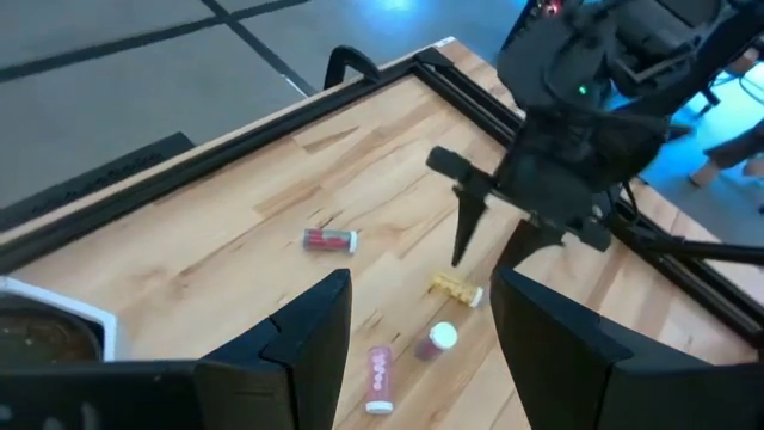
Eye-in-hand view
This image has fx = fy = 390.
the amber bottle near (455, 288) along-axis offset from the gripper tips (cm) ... 34.1
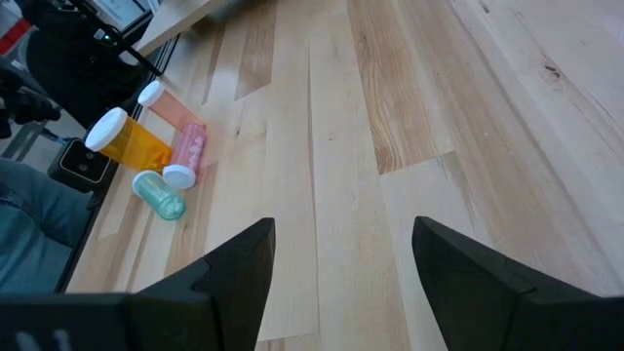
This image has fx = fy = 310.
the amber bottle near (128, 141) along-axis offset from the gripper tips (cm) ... 18.0
